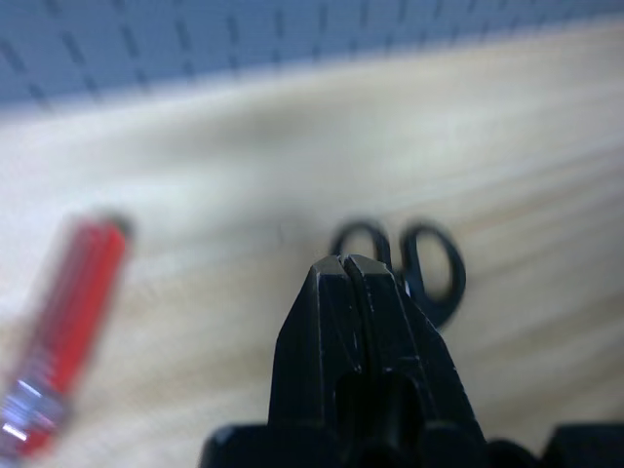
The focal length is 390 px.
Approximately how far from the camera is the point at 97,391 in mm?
147

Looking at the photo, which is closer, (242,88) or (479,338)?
(479,338)

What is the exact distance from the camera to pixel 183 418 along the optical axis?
0.147m

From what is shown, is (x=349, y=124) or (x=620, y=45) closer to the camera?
(x=349, y=124)

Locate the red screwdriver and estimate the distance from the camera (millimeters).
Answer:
(69, 331), 150 millimeters

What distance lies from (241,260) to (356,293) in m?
0.104

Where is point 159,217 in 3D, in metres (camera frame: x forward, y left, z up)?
(0.179, 0.071, 0.008)

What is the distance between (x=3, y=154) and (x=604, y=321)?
0.307 metres

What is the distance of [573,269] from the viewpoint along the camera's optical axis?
0.199 m

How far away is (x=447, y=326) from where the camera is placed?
6.94 inches

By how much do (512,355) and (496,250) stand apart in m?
0.053

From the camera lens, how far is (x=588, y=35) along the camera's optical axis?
0.905 feet

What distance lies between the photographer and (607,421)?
0.169m

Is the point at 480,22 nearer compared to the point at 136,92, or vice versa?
the point at 136,92

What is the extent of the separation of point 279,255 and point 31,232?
4.36 inches

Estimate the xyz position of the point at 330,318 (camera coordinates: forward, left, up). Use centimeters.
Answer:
(7.2, -0.3, -1.5)

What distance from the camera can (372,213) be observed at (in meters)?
0.194

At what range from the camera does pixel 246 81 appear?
0.706ft
